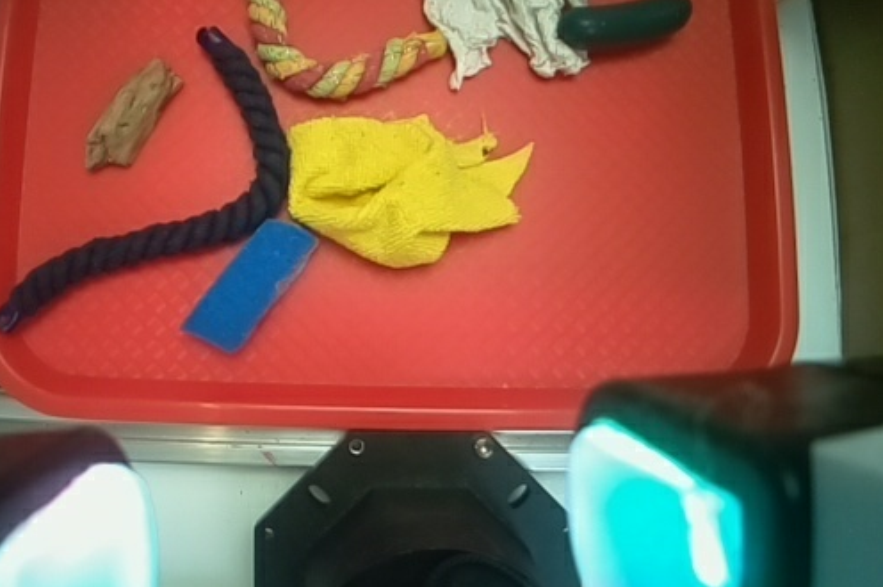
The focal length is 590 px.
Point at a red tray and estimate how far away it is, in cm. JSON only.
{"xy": [641, 289], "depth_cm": 30.2}
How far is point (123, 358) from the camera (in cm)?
29.4
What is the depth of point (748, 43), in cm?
31.0
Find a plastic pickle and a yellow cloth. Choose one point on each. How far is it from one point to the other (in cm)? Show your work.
Plastic pickle: pixel (627, 20), depth ~ 29.9 cm
Yellow cloth: pixel (394, 189), depth ~ 28.9 cm
Gap across the image ~ 15.2 cm
Depth gap = 29.9 - 28.9 = 1.0 cm
Total distance = sqrt(gap across the image**2 + depth gap**2) = sqrt(15.2**2 + 1.0**2) = 15.2 cm
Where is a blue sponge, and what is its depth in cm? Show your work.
Pixel: (253, 285)
Edge pixels: (207, 342), (298, 225)
Apparent span = sqrt((298 - 207)**2 + (342 - 225)**2) = 148 px
Actual span ~ 7.2 cm
Depth = focal length * actual span / apparent span = 590 * 7.2 / 148 = 28.7 cm
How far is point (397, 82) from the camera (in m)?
0.308
